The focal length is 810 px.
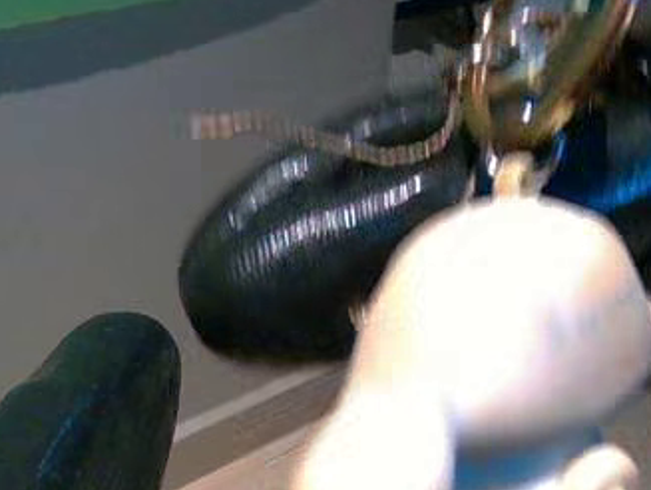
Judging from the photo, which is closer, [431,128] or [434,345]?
[434,345]

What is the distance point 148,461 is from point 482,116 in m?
0.058

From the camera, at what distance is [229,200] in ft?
0.346

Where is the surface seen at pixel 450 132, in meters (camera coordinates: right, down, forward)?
(0.016, -0.014, 0.104)

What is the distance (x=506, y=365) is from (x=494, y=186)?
0.032 meters

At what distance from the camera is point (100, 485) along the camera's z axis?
0.074m

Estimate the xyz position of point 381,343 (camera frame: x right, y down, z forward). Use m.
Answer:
(0.006, 0.010, 0.081)

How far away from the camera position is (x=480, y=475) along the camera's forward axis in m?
0.077

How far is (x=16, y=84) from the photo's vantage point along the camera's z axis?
0.575 meters

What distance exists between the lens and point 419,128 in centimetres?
10.5

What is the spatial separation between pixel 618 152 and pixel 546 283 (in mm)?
33

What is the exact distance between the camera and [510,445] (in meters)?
0.075

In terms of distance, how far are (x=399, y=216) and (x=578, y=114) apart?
0.026 metres

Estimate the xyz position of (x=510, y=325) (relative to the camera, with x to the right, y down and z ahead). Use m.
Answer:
(0.018, 0.008, 0.076)

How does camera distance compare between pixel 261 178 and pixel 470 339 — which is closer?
pixel 470 339

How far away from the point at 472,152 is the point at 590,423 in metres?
0.040

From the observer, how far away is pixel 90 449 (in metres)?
0.071

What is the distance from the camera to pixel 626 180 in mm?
100

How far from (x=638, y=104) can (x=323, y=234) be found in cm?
4.5

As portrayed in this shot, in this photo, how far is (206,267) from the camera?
0.337 ft

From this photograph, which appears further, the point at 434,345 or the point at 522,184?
the point at 522,184
